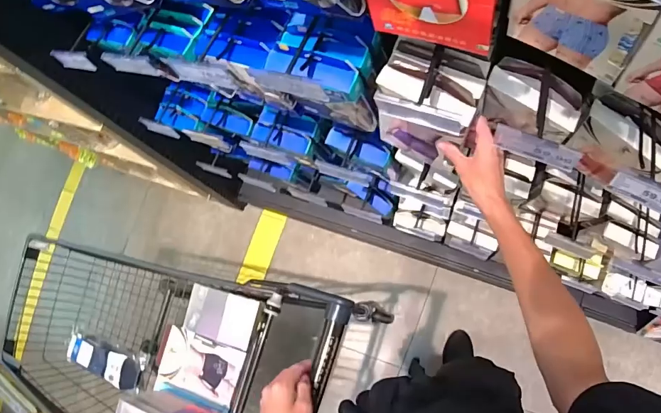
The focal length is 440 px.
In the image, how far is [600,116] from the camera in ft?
1.63

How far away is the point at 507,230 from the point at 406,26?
25.6 centimetres

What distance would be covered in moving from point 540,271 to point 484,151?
179mm

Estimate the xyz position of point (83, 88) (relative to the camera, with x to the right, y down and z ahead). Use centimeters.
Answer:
(-63.2, -32.0, 97.6)

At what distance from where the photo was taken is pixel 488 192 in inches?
20.48

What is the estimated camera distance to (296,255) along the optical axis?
157.4 cm

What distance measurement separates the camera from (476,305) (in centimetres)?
140.5

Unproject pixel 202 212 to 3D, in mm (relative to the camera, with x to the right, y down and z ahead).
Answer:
(-503, 23, 1677)

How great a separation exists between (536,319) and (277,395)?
12.16 inches

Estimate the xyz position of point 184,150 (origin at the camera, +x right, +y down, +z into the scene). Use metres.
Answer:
(-0.396, -0.158, 1.145)

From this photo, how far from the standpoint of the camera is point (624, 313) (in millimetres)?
1198

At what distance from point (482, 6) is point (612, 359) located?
144.3 cm

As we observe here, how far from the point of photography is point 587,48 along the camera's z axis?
0.38 meters

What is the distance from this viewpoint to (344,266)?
153.1cm

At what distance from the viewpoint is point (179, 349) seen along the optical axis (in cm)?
93.7

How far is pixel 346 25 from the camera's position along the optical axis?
58.6 centimetres
